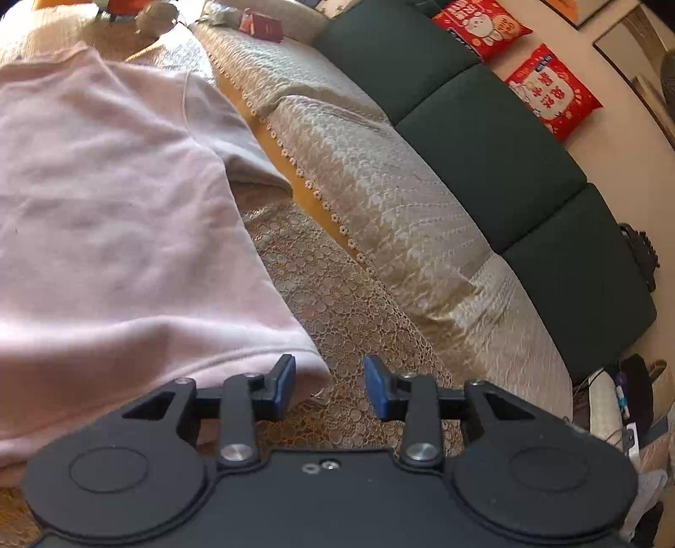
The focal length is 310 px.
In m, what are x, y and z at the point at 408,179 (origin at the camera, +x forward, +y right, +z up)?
(0.775, 0.203, 0.292)

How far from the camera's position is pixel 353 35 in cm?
103.8

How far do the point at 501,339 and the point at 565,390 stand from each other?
47.5cm

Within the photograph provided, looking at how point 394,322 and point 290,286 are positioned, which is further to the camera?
point 394,322

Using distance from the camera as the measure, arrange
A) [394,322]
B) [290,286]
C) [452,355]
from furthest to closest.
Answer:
1. [452,355]
2. [394,322]
3. [290,286]

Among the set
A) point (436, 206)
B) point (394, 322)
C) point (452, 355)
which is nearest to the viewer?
point (394, 322)

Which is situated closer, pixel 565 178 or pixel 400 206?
pixel 400 206

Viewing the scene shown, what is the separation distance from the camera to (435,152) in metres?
1.019

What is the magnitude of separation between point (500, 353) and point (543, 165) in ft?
2.368

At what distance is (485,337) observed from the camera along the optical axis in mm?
616

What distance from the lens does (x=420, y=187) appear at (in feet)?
2.639

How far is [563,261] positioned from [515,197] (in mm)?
287

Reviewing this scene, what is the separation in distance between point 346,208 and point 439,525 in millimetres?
634

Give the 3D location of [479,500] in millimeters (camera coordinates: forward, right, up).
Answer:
(40, 25, -36)

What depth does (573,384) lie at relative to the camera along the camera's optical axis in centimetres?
90.9

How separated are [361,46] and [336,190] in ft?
3.050

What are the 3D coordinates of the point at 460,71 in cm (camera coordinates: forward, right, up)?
(91.0, 49.6, 83.6)

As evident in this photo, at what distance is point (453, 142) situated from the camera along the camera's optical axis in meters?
0.982

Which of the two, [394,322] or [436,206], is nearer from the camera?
[394,322]

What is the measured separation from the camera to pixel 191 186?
22.2cm

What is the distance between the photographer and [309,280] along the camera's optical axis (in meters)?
0.324

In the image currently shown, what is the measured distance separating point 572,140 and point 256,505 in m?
1.388

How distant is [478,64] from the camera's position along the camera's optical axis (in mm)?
886
